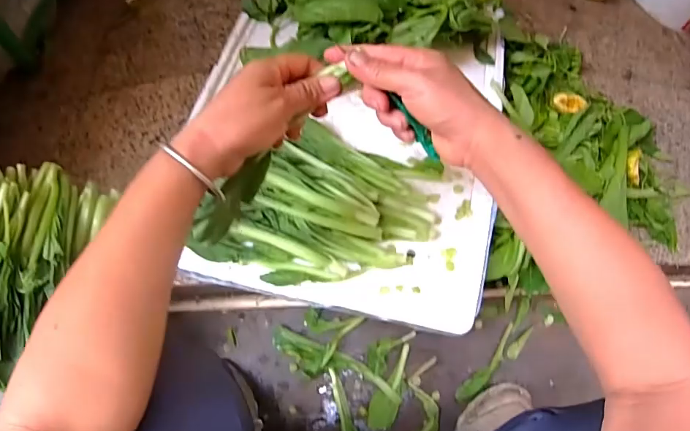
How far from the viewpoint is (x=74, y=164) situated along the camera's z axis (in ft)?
2.145

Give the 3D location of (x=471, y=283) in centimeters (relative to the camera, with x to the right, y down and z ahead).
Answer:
(14.9, 7.6, 51.2)

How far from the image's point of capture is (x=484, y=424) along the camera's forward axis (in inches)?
21.54

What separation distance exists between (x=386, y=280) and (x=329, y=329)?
0.179 meters

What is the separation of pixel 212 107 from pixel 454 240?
1.140 ft

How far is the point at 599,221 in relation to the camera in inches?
9.94

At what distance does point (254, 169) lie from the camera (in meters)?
0.354

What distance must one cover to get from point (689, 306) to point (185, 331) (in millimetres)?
931

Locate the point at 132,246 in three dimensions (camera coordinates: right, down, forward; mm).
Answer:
(-121, 14, 238)

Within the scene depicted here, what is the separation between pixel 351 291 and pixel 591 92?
0.553m

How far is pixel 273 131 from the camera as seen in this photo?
305mm

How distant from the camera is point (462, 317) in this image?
494 mm

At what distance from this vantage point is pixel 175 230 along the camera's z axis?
26.4 centimetres

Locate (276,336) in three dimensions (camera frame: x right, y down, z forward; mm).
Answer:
(-105, 184, 665)

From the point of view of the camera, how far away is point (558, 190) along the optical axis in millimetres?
267

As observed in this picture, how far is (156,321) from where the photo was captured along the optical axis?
0.251m
